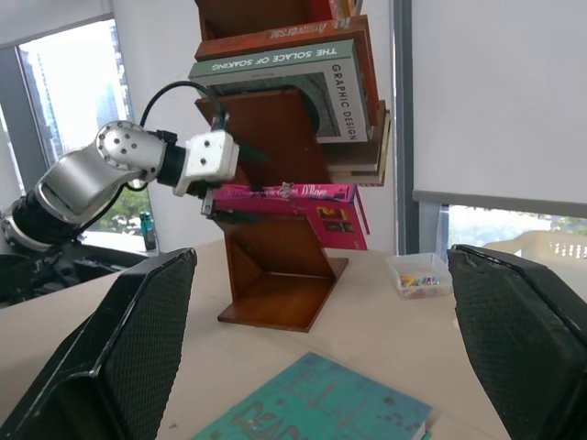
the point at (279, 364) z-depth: 47.6 centimetres
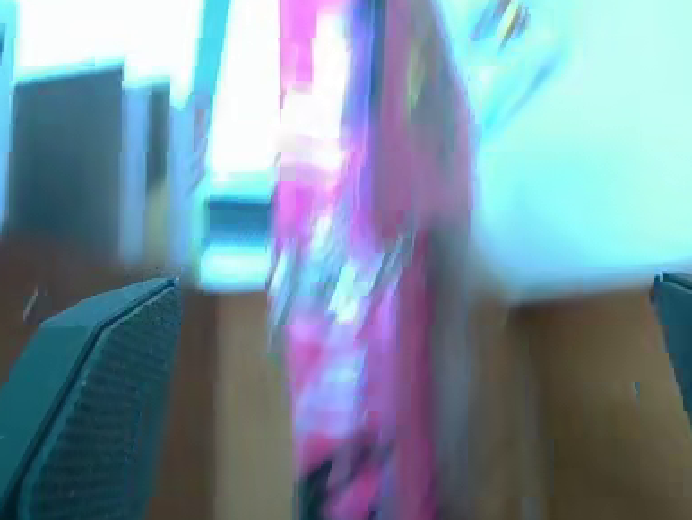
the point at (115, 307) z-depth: 8.5 centimetres
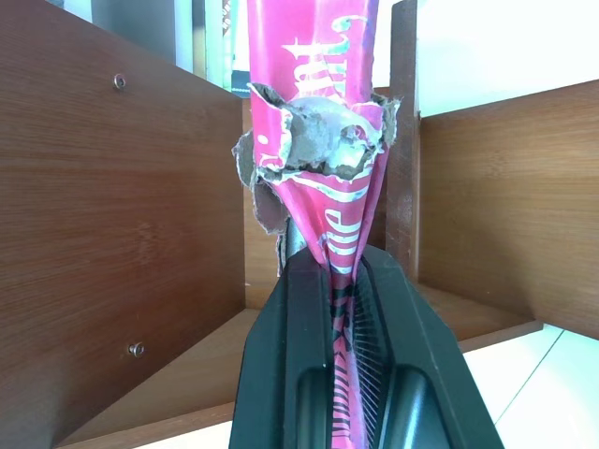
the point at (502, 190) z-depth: 28.6 centimetres
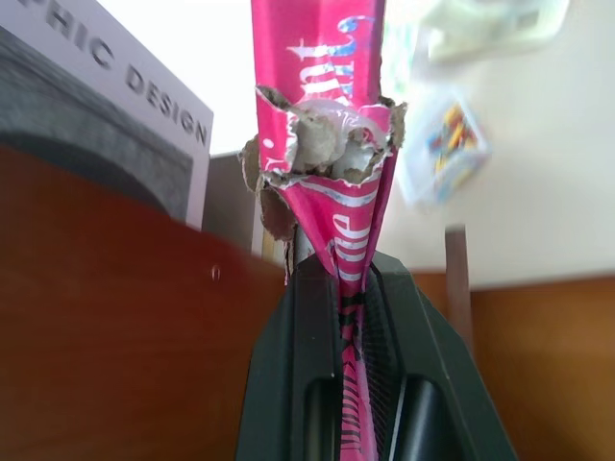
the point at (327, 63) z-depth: 6.5 centimetres
